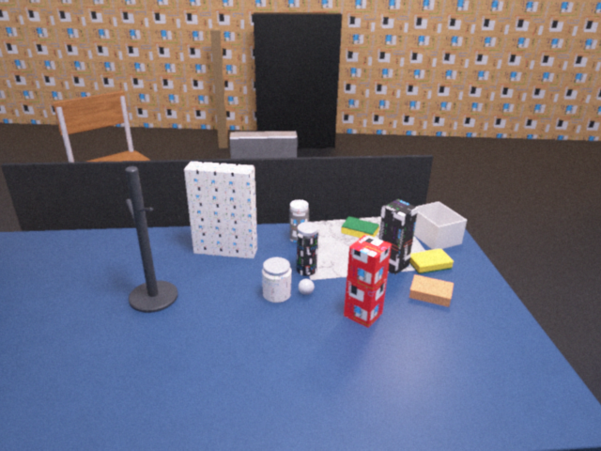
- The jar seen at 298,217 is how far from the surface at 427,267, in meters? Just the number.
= 0.42
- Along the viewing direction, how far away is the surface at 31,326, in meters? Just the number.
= 1.20
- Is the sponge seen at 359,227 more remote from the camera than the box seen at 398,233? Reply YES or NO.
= YES.
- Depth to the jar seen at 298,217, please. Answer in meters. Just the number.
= 1.51
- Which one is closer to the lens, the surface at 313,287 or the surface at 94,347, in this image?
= surface at 94,347
